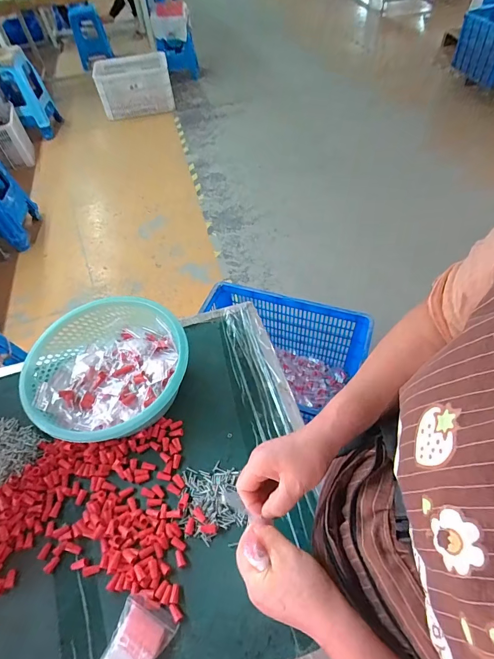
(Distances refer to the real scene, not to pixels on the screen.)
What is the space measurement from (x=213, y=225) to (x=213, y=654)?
82.05 inches

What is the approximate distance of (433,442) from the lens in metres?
0.230

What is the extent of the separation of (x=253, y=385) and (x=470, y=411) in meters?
0.472

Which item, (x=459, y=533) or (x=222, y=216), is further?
(x=222, y=216)

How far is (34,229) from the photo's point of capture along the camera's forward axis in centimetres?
227.0

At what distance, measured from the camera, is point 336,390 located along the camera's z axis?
148.4 centimetres

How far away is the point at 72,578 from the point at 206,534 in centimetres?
19.8

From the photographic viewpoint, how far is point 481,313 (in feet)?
0.802

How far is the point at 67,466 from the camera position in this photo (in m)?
0.579

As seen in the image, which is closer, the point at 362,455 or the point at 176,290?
the point at 362,455

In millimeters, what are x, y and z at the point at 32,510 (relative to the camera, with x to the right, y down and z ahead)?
(-335, 284, 544)

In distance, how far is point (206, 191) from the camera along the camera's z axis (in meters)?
2.400

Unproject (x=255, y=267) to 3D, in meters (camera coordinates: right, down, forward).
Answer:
(0.044, -0.341, 2.002)

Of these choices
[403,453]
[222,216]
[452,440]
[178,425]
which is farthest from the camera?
[222,216]

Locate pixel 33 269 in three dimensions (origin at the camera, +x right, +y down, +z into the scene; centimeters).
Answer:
(-125.4, -34.8, 211.9)

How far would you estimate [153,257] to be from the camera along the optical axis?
208.8 cm

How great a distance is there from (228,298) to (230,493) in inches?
36.85

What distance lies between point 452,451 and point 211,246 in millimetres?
2012

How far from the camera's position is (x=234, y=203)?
2412 millimetres

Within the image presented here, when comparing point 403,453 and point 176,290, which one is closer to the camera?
point 403,453

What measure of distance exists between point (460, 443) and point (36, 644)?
60.1 centimetres

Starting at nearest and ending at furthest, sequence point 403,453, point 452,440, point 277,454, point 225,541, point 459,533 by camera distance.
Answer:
point 459,533
point 452,440
point 403,453
point 277,454
point 225,541

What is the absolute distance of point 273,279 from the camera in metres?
2.002
